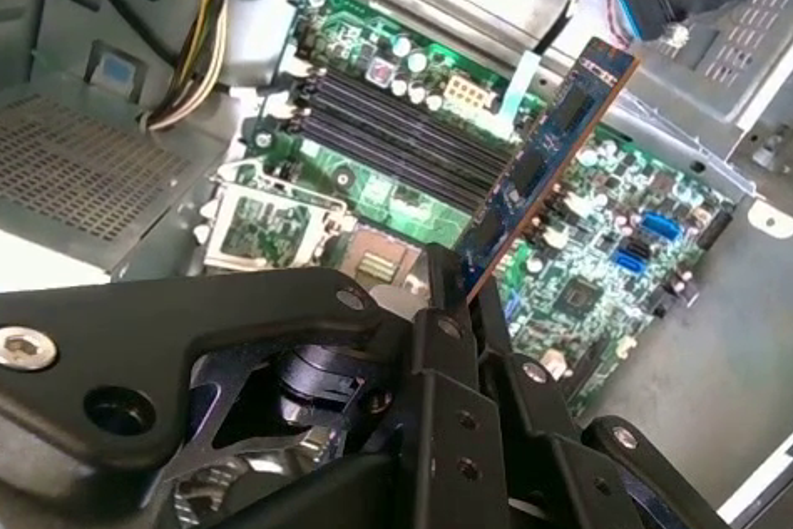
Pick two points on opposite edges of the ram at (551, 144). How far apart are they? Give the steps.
Real size ≈ 5.5 cm
Endpoints: (468, 271), (616, 48)
Size in pixels = √((616 − 468)² + (271 − 48)²) = 268 px
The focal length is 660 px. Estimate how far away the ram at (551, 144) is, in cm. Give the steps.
Depth = focal length × real size / size in pixels = 660 × 5.5 / 268 = 13.5 cm
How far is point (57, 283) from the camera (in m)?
0.209
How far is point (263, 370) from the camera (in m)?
0.105
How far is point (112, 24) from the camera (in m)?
0.311
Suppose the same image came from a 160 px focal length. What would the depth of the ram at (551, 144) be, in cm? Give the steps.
Depth = focal length × real size / size in pixels = 160 × 5.5 / 268 = 3.3 cm
